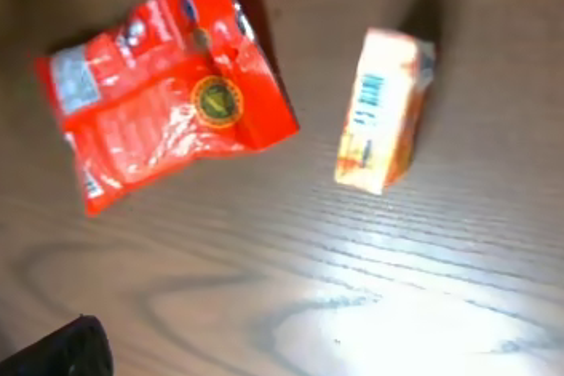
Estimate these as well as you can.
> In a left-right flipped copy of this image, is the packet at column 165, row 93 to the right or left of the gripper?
right
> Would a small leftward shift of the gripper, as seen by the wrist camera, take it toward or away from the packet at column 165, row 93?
toward
